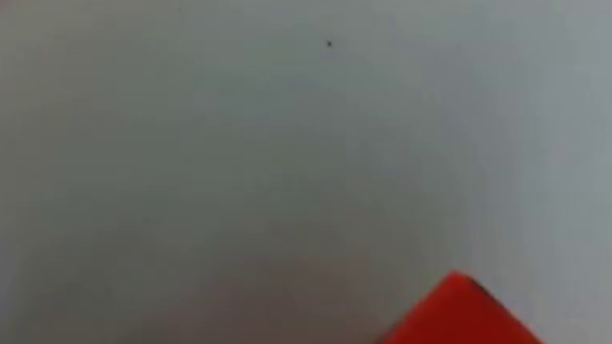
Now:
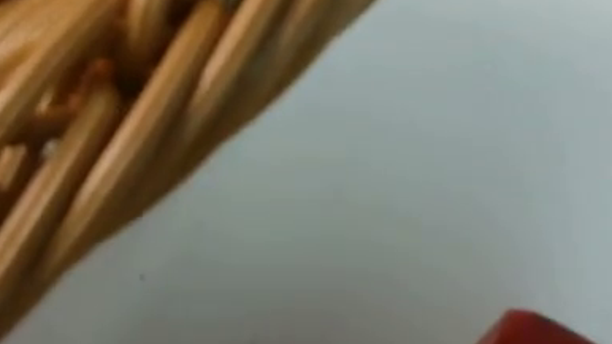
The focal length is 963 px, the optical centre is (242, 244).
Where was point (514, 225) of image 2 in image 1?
out of view
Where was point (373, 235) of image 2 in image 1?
out of view
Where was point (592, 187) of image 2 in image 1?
out of view
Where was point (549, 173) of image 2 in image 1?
out of view
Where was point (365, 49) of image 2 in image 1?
out of view
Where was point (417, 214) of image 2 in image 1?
out of view
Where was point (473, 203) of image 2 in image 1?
out of view
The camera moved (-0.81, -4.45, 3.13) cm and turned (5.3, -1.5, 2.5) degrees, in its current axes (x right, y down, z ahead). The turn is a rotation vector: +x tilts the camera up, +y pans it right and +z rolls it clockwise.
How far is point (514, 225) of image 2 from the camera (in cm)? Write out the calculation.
Same point in image 1: out of view, so can't triangulate
Depth ~ 18.0 cm
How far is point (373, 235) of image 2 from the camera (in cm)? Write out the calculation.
Same point in image 1: out of view, so can't triangulate
Depth ~ 17.8 cm
